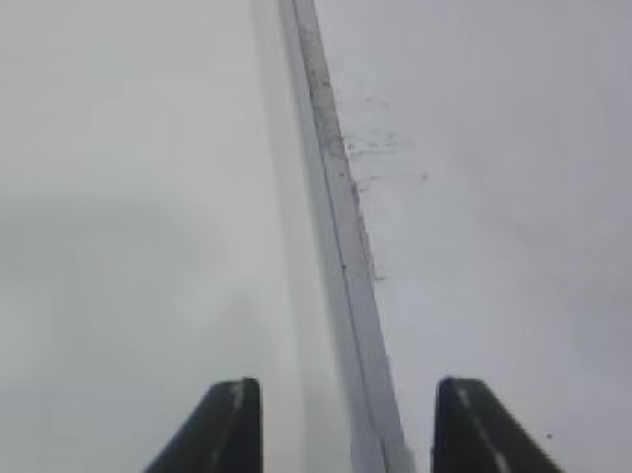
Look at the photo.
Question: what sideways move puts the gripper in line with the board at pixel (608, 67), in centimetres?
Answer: Right 13.1 cm.

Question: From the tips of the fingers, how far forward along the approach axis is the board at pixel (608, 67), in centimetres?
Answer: 33.7 cm.

